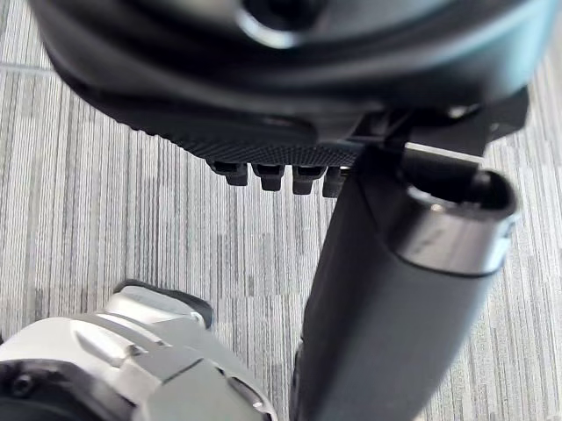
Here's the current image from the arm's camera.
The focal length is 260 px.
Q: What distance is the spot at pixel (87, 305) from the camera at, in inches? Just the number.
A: 19.6
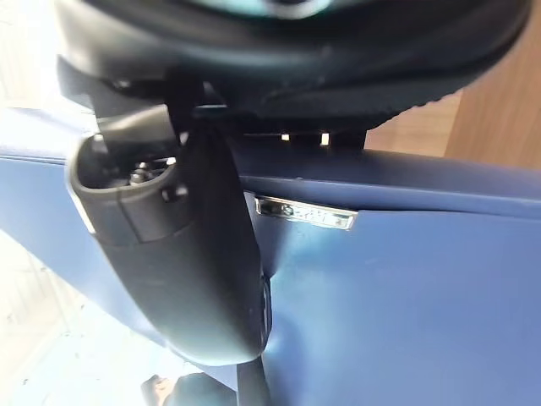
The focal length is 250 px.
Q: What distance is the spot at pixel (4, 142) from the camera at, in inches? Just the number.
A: 4.8
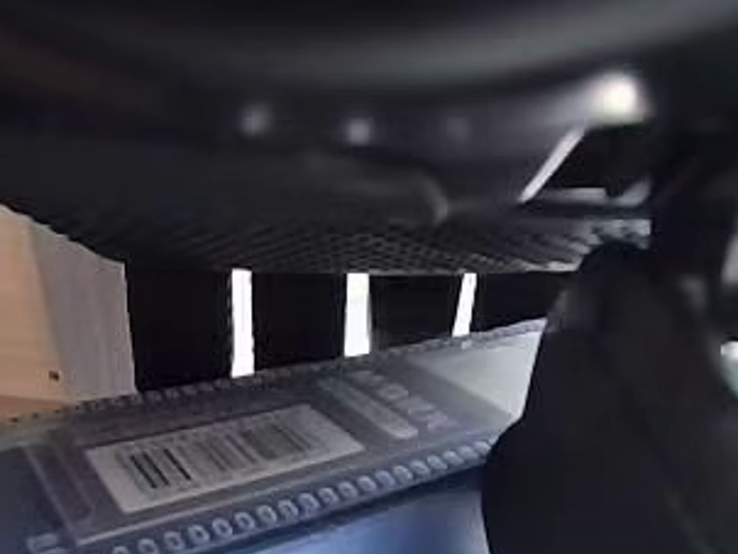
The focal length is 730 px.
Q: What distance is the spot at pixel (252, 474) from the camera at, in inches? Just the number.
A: 3.0
